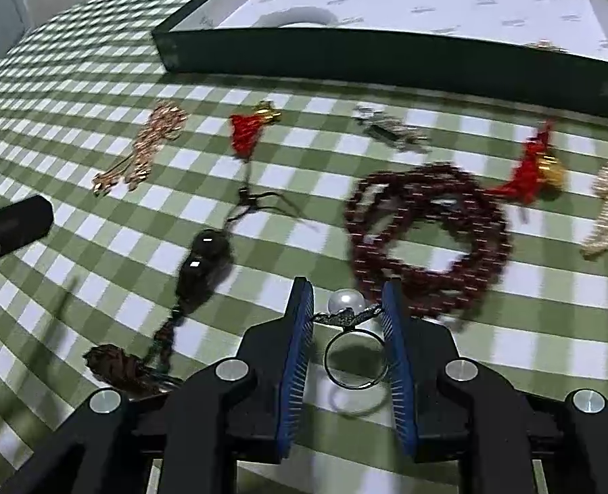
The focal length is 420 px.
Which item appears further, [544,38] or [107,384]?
[544,38]

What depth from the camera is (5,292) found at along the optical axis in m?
0.183

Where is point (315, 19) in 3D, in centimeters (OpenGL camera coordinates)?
(0.6, 17.3, -28.5)

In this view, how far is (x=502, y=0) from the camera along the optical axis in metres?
0.275

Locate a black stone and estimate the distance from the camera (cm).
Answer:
(207, 263), 16.0 cm

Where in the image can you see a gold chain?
(143, 155)

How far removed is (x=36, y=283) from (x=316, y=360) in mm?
149

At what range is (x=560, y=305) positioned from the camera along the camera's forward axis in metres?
0.131

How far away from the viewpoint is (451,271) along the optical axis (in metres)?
0.145

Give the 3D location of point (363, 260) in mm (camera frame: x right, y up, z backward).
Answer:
(21, -5, -149)

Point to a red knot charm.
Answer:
(535, 172)

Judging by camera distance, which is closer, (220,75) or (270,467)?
(270,467)

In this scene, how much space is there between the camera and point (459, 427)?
0.068m

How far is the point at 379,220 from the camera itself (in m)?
0.167

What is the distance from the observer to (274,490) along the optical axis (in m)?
0.116

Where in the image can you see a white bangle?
[305,17]

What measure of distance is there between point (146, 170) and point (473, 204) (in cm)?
16.9

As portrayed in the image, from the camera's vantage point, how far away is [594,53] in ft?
0.705

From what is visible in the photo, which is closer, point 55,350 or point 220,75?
point 55,350

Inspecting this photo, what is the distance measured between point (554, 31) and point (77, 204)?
0.344 meters

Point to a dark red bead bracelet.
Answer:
[427, 236]

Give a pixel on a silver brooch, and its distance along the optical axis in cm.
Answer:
(393,128), 19.4 cm

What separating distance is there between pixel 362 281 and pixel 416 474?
2.75 inches
